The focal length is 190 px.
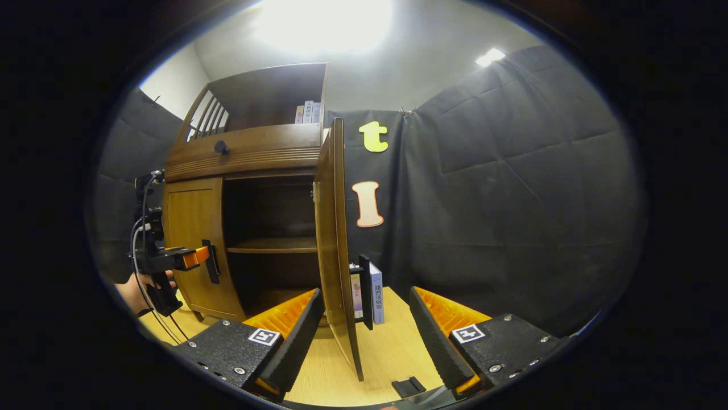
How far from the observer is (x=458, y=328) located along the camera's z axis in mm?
72

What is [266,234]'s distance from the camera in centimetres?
71.4

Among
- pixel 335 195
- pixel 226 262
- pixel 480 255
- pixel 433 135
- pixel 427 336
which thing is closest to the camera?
pixel 427 336

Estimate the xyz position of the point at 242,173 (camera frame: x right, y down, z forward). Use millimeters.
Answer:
(-336, -109, 407)

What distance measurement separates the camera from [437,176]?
877 mm

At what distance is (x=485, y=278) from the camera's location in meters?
0.556

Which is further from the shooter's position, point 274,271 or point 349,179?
point 349,179

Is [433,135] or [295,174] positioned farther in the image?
[433,135]

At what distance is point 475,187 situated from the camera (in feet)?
2.161

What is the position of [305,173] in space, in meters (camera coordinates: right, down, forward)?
(-0.159, -0.107, 0.454)

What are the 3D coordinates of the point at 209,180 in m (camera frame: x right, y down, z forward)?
(-0.444, -0.092, 0.374)

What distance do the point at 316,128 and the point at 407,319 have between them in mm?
812

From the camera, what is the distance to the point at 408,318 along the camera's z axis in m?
0.588

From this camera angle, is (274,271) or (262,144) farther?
(274,271)

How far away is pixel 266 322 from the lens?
81mm

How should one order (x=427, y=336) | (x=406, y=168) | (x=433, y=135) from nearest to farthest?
(x=427, y=336) → (x=433, y=135) → (x=406, y=168)

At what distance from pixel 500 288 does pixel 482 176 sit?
0.511m

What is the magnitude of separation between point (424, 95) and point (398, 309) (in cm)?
186.3

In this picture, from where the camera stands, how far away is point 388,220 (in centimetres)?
120.3

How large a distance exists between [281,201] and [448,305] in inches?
30.42

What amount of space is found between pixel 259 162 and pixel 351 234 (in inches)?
33.10

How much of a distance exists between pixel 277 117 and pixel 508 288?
4.325 feet

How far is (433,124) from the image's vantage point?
0.936 meters
